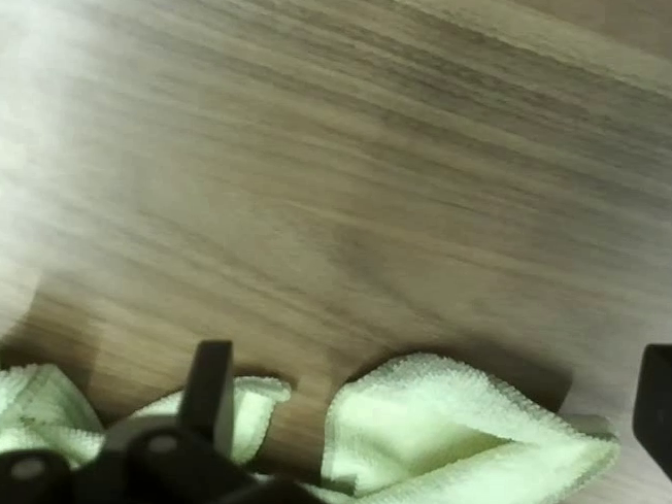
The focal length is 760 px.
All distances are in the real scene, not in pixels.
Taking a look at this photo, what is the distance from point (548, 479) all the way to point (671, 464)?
15.6 centimetres

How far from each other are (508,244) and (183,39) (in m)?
0.143

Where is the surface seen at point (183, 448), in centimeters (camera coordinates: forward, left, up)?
(11.2, 2.3, -3.0)

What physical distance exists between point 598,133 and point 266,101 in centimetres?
12.2

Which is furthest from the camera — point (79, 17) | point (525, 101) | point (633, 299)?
point (633, 299)

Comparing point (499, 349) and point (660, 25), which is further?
point (499, 349)

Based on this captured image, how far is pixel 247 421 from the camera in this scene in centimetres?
30.2

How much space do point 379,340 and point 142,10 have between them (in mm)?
153

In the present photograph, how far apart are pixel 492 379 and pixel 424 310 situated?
3.7 cm

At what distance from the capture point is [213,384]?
135 mm

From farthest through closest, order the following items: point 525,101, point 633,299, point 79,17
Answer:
point 633,299, point 525,101, point 79,17

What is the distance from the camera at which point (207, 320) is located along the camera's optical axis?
0.972ft

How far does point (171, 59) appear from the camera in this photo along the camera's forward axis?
0.265m

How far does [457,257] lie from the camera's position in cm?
29.5

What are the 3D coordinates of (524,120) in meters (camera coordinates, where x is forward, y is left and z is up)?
(0.280, -0.068, 0.048)

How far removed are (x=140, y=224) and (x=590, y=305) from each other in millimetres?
179

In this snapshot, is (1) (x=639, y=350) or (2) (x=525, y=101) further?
(1) (x=639, y=350)

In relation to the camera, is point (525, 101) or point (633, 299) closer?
point (525, 101)

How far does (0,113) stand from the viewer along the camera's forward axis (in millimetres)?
266

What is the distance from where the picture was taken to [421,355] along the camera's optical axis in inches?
11.77

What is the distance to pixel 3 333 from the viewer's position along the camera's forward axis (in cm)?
29.2

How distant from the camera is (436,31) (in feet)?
0.881

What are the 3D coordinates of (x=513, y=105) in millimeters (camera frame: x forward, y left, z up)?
(278, -64, 53)
